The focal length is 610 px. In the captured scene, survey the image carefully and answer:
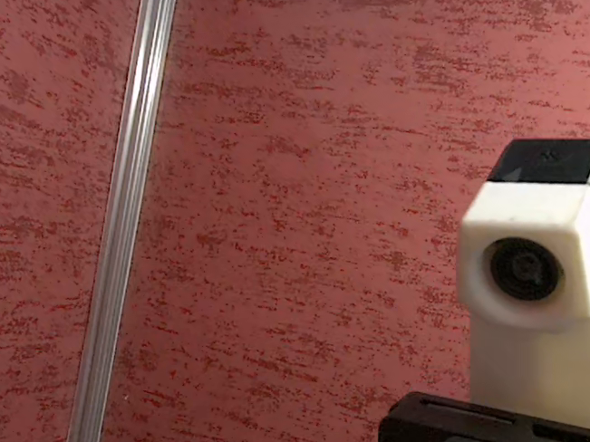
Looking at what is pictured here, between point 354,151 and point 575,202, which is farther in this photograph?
point 354,151

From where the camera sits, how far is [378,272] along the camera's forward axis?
80.2cm

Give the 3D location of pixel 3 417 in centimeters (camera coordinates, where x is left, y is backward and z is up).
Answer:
(37.3, -81.7, -24.3)

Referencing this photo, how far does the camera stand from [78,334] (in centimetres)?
92.6

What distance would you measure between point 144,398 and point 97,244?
0.22 m

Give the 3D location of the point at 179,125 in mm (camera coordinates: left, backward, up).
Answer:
(162, -948, 124)

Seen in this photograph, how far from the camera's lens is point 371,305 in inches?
31.51

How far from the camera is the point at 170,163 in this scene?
94.7 cm

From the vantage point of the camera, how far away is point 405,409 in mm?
196

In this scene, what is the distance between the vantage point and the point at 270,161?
88.4 centimetres

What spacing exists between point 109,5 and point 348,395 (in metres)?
0.58

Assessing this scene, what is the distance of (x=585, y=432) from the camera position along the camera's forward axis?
0.17 metres

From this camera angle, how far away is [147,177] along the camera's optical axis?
959mm

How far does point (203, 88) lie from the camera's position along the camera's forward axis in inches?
36.94

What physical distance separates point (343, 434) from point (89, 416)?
39.7 cm

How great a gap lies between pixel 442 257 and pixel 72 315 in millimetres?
529

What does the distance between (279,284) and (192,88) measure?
0.30 meters

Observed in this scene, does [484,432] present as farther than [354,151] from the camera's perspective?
No

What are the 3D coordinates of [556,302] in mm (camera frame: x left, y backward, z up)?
(-67, -148, -20)

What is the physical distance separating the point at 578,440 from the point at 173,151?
83.0 cm

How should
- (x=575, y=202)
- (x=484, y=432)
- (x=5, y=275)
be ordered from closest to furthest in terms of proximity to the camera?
(x=575, y=202), (x=484, y=432), (x=5, y=275)

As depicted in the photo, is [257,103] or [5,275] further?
[257,103]

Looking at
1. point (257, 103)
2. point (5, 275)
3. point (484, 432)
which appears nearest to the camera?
point (484, 432)
